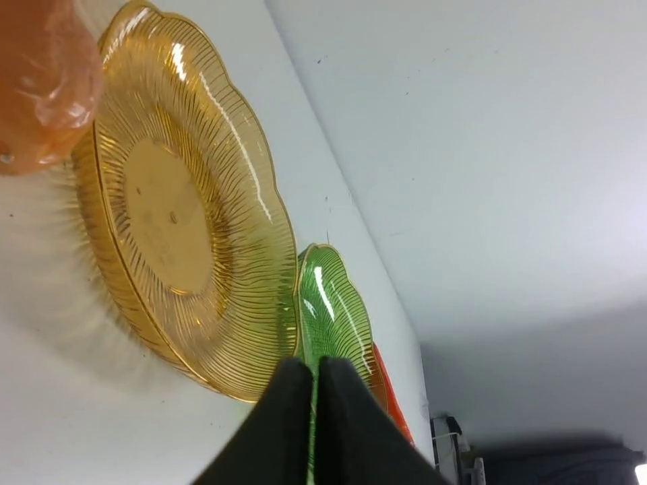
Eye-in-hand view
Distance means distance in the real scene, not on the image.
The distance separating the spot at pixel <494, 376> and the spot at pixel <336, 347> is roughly 33 inches.
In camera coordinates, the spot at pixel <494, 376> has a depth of 52 inches.
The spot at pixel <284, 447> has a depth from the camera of 3 inches.
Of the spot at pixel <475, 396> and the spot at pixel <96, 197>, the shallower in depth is the spot at pixel <96, 197>.
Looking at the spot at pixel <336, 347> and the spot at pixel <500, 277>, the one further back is the spot at pixel <500, 277>.
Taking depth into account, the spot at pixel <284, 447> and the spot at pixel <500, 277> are 41 inches apart.
